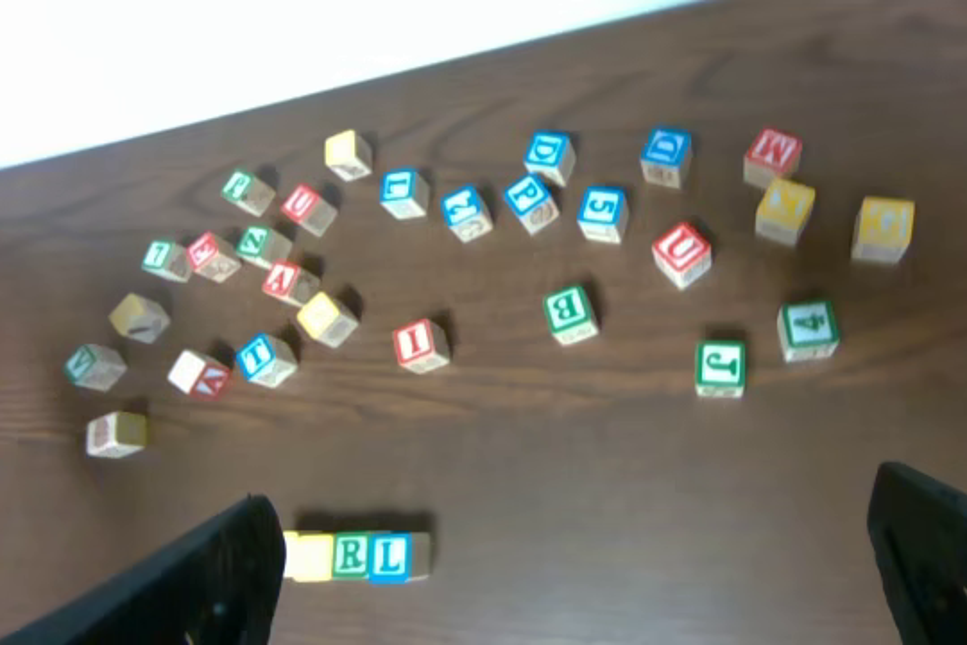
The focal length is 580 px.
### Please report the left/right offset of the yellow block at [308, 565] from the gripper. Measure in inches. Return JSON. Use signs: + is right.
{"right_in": -6.9}

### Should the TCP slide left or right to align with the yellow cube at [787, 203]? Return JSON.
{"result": "right"}

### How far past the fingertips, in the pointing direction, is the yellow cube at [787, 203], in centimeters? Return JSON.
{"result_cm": 32.3}

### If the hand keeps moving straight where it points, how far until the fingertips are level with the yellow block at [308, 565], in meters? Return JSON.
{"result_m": 0.225}

